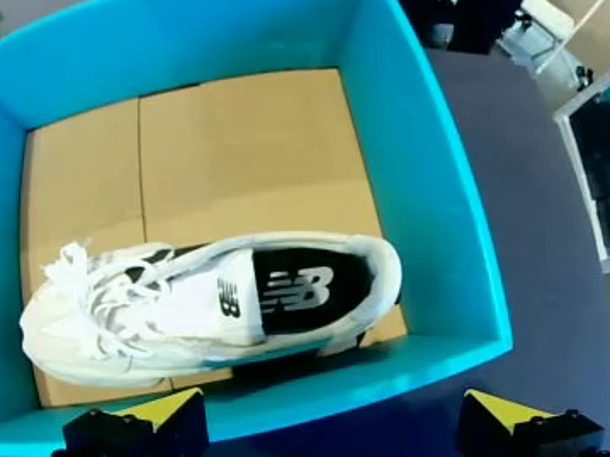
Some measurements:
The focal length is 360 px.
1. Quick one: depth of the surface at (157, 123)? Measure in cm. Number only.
32.0
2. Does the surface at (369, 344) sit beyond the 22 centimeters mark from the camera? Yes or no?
Yes
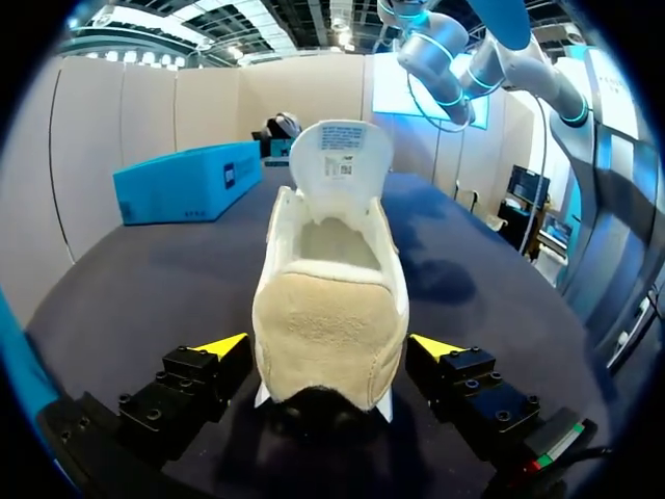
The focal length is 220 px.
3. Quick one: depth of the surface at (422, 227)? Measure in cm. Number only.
40.8
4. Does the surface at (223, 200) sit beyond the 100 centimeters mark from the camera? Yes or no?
No
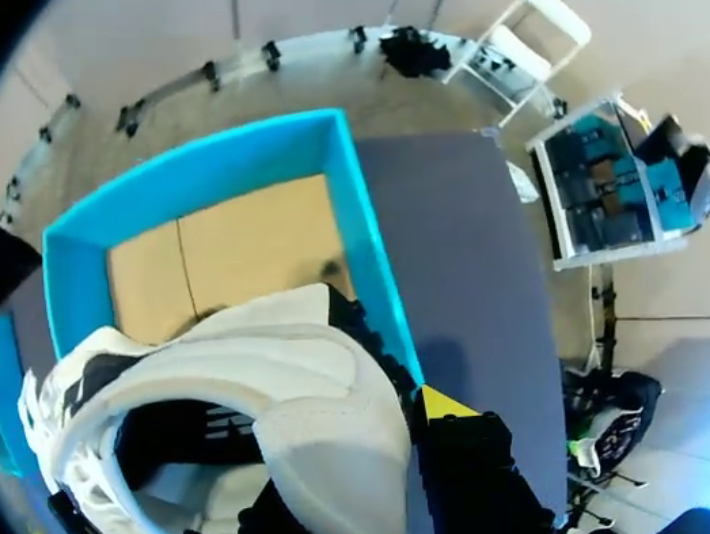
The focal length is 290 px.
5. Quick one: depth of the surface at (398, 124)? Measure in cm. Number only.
129.4
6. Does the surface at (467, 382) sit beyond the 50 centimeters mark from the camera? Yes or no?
No
